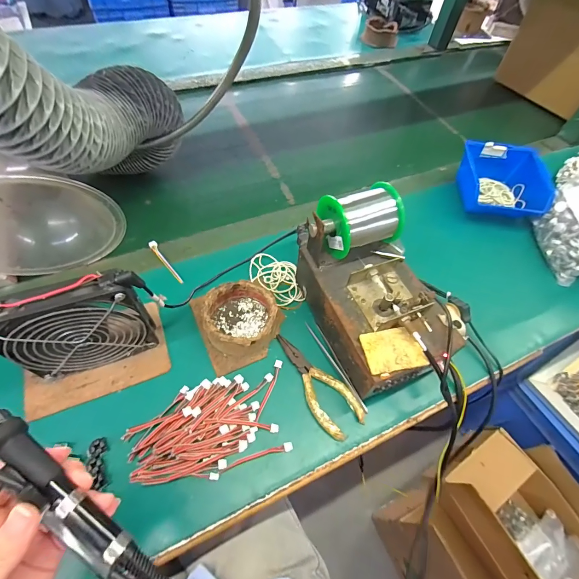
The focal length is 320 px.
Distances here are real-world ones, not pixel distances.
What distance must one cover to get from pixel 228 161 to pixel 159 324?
1.071 feet

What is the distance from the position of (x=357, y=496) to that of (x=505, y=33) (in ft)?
4.760

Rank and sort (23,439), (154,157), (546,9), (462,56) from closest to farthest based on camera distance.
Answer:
(23,439)
(154,157)
(546,9)
(462,56)

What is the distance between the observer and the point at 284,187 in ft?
1.826

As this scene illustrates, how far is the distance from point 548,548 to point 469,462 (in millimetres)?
225

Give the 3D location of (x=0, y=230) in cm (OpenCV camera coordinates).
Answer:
(-39.8, -8.1, 44.6)

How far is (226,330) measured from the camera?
1.296 feet

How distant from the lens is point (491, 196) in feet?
1.773

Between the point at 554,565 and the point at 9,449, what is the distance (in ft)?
3.084

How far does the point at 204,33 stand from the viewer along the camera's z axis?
88.2 cm

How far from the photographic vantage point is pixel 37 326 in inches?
10.66

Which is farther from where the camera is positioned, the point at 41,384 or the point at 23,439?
the point at 41,384

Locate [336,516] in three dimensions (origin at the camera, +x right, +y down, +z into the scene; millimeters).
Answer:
(137, 665, 949)

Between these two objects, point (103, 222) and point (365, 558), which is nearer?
point (103, 222)

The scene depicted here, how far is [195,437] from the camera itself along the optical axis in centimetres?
31.7

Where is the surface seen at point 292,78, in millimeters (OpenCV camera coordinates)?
(6, -509, 780)

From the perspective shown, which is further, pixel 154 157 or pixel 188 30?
pixel 188 30

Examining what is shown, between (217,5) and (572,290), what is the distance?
99.79 inches

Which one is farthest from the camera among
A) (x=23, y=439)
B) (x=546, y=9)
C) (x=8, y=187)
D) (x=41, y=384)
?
(x=546, y=9)

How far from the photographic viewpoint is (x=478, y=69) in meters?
1.059

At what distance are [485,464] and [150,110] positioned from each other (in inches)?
35.22

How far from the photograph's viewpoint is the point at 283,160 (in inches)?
23.49

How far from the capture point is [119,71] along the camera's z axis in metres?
0.392
